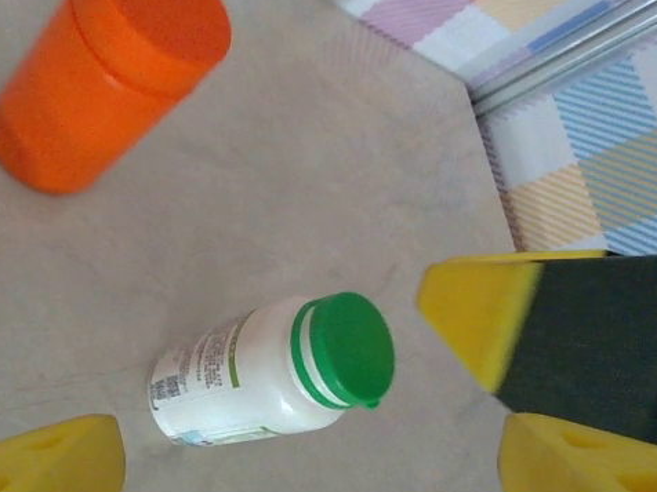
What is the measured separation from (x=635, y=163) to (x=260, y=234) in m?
0.467

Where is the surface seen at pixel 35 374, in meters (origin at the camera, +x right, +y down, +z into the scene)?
(-0.116, 0.051, 0.208)

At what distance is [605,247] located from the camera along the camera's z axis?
0.607m

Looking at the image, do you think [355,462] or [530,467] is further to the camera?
[355,462]

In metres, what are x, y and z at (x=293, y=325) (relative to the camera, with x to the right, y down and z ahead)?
(-0.012, 0.028, 0.190)

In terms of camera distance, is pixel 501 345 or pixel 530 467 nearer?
pixel 530 467

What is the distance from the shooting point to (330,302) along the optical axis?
0.188m

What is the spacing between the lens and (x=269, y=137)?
0.362 m

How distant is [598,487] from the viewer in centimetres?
6.7

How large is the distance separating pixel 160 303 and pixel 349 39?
0.330m

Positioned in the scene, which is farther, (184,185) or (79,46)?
(184,185)

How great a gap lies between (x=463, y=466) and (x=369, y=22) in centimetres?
40.3

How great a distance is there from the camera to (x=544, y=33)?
0.612 metres

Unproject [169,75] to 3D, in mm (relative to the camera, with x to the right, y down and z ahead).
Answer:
(-52, -56, 174)

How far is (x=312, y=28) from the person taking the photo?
0.448 meters

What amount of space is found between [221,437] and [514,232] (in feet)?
1.761

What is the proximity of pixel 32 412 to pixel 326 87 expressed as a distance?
320mm

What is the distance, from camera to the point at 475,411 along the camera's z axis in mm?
436

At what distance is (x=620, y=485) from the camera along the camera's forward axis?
2.65 inches

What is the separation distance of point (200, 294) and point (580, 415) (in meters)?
0.196

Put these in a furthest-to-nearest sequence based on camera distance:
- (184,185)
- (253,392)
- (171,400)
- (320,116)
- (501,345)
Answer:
(320,116) → (184,185) → (171,400) → (253,392) → (501,345)

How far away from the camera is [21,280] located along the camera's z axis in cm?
21.6

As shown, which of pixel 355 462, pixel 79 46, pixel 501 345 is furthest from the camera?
pixel 355 462
